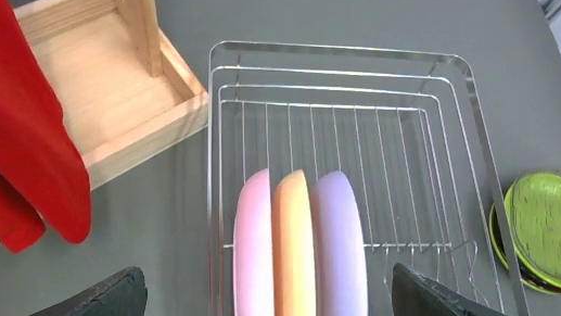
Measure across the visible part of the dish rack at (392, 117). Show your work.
True size ≈ 36.2 cm
Edges: (210, 242), (490, 241)
Size in pixels = √((490 − 210)² + (242 − 241)²) = 280 px
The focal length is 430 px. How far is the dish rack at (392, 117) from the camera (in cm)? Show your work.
Distance from the camera = focal length × true size / size in pixels = 430 × 36.2 / 280 = 55.6 cm
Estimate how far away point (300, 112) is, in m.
0.58
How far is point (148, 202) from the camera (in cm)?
51.2
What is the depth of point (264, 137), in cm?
55.9
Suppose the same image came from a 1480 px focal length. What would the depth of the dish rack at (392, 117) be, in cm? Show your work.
Distance from the camera = focal length × true size / size in pixels = 1480 × 36.2 / 280 = 191.3 cm
